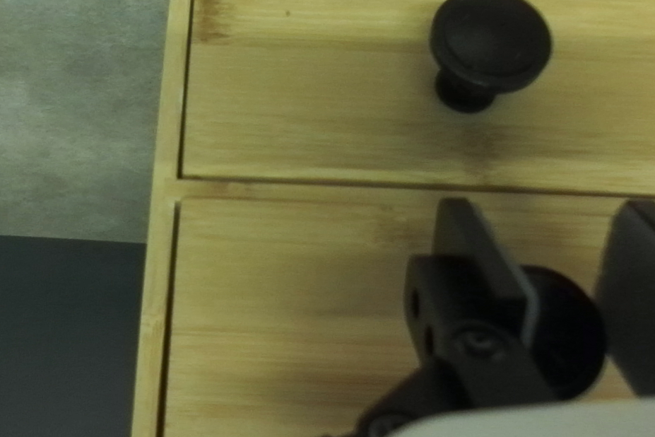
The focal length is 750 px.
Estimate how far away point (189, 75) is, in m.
0.205
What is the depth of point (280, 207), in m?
0.188
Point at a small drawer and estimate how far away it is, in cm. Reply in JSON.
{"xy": [316, 108], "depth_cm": 20.2}
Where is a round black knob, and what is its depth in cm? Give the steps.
Position in the image: (490, 32)
Endpoints: (433, 56), (550, 40)
Size in pixels = √((550 - 433)² + (56 - 40)²) = 118 px
Physical size ≈ 2.9 cm
Depth = focal length × physical size / size in pixels = 750 × 2.9 / 118 = 18.4 cm
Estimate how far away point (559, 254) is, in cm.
18.9
